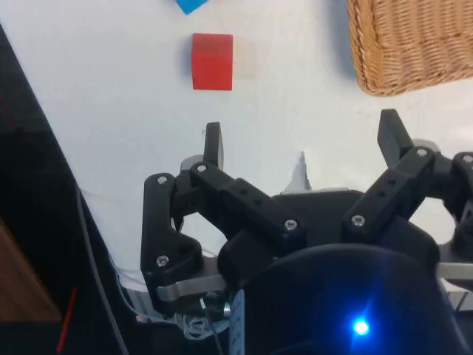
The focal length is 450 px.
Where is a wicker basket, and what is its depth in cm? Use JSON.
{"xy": [403, 44], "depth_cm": 55.5}
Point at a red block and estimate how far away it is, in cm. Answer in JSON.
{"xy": [213, 60], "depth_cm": 52.9}
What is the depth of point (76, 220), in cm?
139.2
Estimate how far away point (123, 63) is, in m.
0.59
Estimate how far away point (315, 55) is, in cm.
57.9
